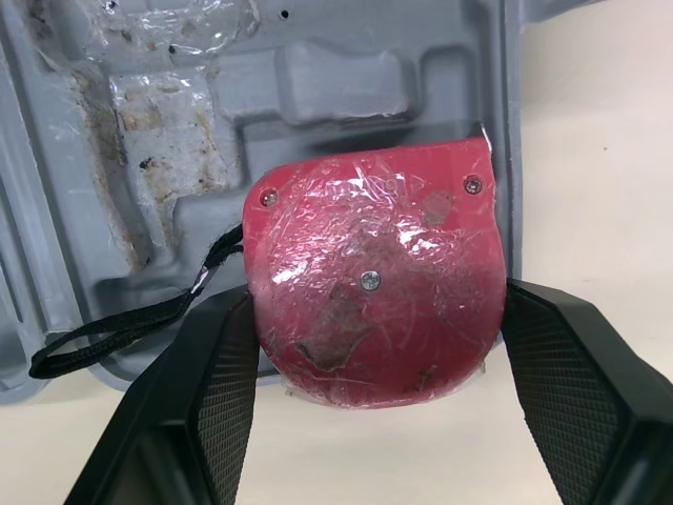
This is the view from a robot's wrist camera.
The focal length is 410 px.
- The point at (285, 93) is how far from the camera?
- Approximately 10.3 cm.
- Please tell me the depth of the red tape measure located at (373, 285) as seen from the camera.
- It's about 8.7 cm away.
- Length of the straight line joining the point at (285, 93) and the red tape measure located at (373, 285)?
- The distance is about 5.3 cm.
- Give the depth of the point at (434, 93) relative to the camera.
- The depth is 10.8 cm.
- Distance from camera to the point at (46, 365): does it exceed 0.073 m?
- Yes
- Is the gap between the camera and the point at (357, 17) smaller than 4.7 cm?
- No
